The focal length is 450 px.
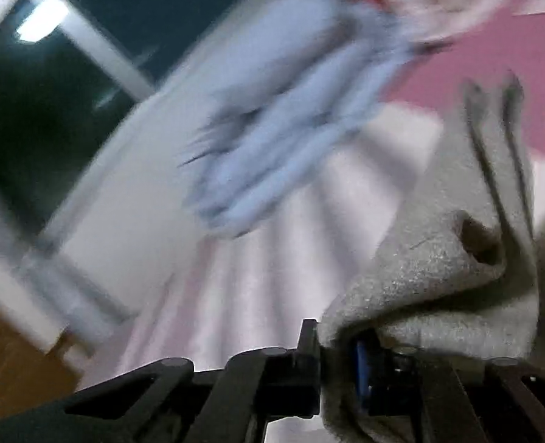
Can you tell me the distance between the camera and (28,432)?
59 mm

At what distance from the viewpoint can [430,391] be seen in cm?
7.5

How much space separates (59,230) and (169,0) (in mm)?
1060

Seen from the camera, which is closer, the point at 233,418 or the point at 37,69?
the point at 233,418

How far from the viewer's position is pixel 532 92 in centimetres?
37.4

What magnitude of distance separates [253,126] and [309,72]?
146 millimetres

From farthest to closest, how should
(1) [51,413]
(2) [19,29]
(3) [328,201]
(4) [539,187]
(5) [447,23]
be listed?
(2) [19,29], (5) [447,23], (3) [328,201], (4) [539,187], (1) [51,413]

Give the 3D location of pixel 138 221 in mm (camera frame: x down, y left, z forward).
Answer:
(-1, 555, 1816)

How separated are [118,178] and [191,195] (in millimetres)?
1020

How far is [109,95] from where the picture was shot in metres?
1.728

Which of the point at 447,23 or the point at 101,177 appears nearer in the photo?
the point at 447,23

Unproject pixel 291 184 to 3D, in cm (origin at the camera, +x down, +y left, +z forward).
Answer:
(-6.8, -3.4, 81.9)

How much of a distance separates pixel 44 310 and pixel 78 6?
4.349ft

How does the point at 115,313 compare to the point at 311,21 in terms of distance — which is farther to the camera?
the point at 115,313

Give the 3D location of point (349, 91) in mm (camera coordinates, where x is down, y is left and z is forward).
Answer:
(-237, -136, 794)

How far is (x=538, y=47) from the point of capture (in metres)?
0.428

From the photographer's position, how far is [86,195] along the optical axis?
1.797 metres

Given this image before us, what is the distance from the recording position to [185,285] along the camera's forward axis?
3.355 feet

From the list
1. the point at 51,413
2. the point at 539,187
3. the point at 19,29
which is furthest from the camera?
the point at 19,29

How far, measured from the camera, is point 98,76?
170.6cm

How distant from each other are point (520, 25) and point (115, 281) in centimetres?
178.2

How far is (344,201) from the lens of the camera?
56.9 cm

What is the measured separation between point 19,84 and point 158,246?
956 millimetres
